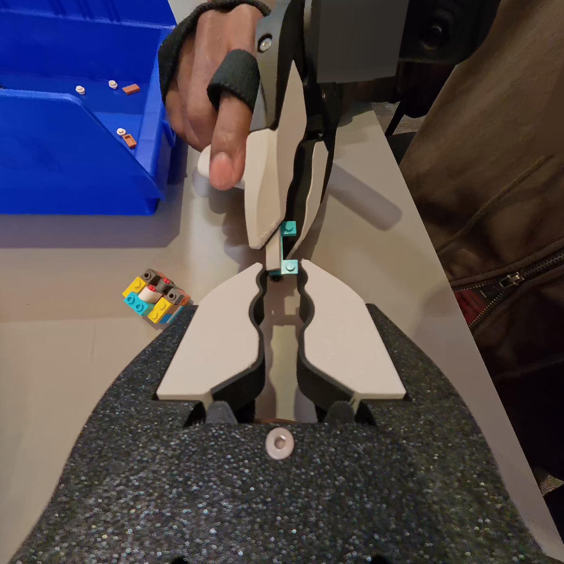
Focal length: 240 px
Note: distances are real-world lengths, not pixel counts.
Q1. Between point (x=143, y=40) and point (x=45, y=392), what's the distance? Round it.
A1. 33 centimeters.

Q2. Between point (x=272, y=223) and point (x=428, y=514), what's the distance? Round it.
A2. 11 centimeters.

Q3. Between point (x=345, y=385) and point (x=32, y=244), what's the distance? Round it.
A3. 25 centimeters.

Q4. What's the distance from my viewpoint to point (x=32, y=244)? Round it.
A4. 19 centimeters.

Q5. point (x=272, y=223) further from lens than point (x=428, y=514)
A5. Yes.

Q6. From this vantage point, how far off is point (x=21, y=556)? Round it.
A6. 4 centimeters.

